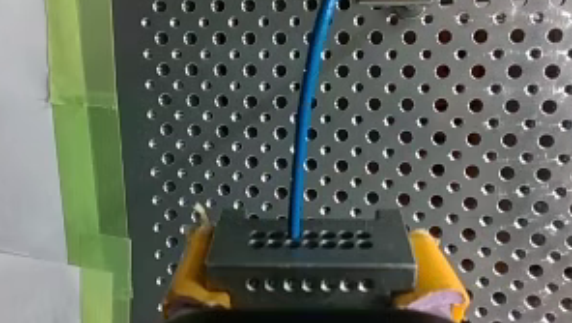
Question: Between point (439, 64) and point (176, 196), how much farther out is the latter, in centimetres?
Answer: 6.0

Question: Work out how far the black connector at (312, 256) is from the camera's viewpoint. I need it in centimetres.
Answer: 11.1

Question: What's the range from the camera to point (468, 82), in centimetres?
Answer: 34.1

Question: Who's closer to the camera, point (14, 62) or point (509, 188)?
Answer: point (509, 188)

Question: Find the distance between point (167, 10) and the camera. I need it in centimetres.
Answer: 37.9

